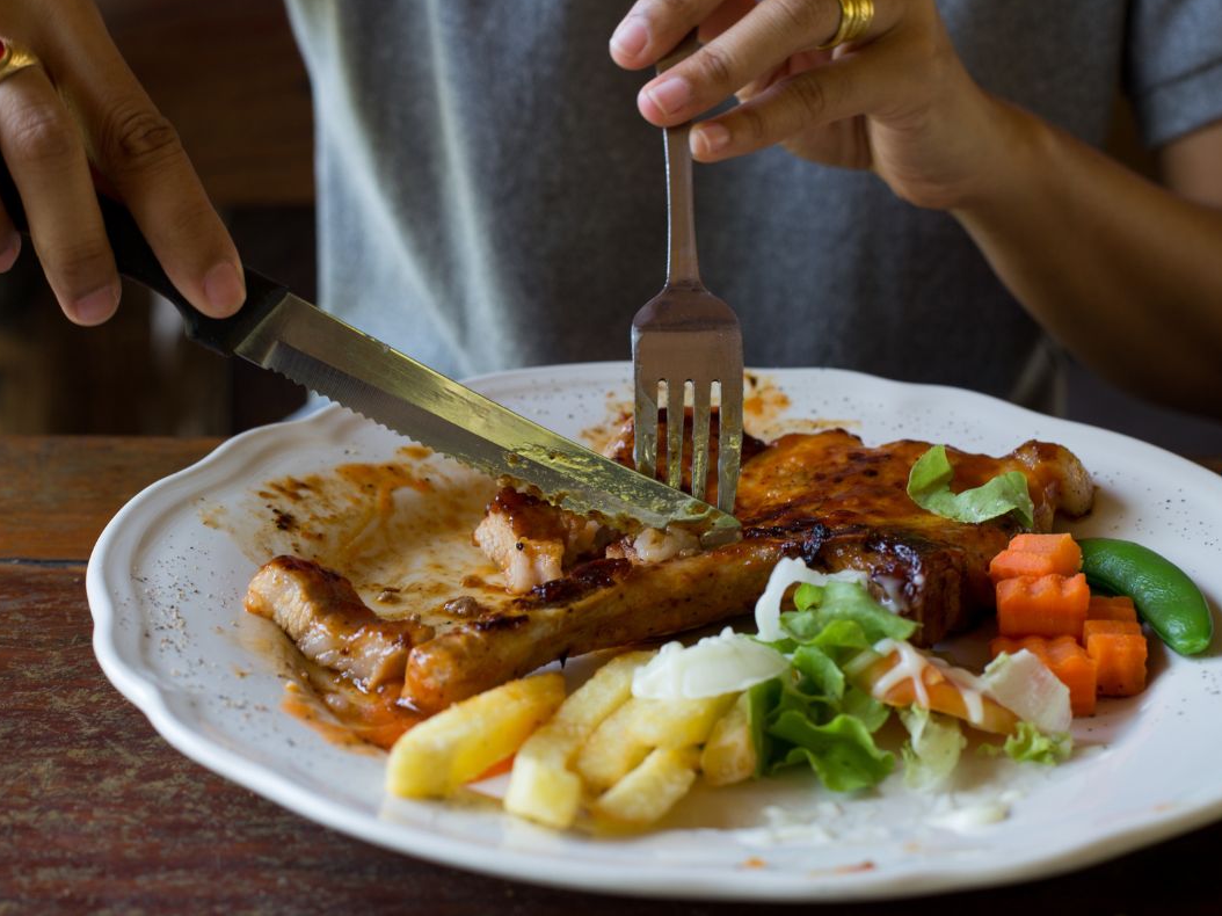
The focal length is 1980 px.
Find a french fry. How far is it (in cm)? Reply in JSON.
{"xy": [470, 736], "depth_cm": 35.5}
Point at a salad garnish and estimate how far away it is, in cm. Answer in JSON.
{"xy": [970, 500], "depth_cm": 44.8}
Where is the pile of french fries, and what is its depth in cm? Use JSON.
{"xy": [577, 747], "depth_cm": 36.3}
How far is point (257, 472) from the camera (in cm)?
47.9
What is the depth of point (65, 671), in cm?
41.9
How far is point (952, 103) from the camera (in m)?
0.550
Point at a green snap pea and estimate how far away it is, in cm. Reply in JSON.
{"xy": [1151, 590], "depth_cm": 41.8}
